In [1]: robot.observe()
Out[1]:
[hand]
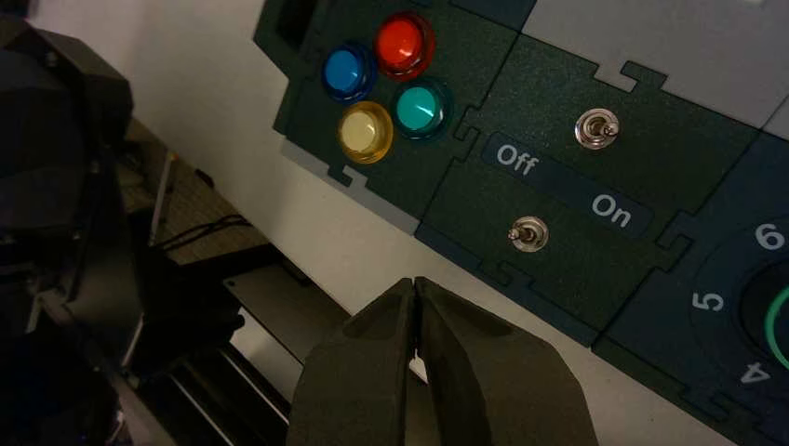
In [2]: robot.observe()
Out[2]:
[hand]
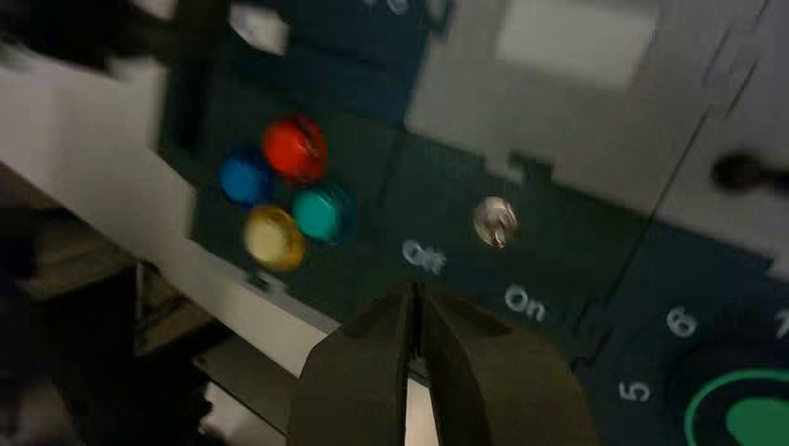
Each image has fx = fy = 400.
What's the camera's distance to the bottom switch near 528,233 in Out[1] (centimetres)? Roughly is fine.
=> Close to 18 cm.
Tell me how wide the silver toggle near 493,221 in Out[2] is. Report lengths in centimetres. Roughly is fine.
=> About 2 cm across.
